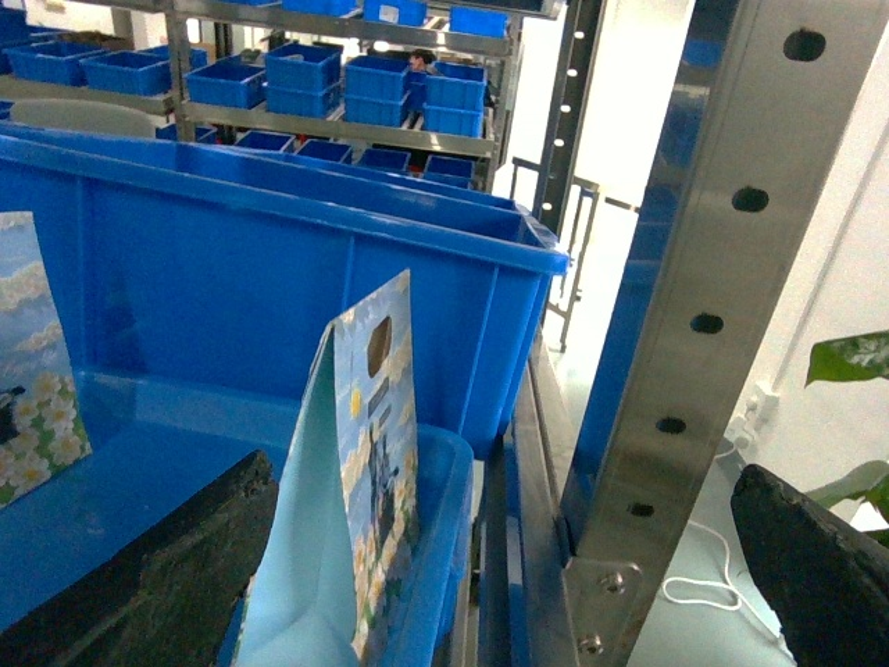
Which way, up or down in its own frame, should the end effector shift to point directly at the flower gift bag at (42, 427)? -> down
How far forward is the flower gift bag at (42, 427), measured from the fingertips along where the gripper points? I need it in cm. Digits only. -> 17.9
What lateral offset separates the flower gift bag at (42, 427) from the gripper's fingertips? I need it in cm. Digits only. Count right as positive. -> -26.0
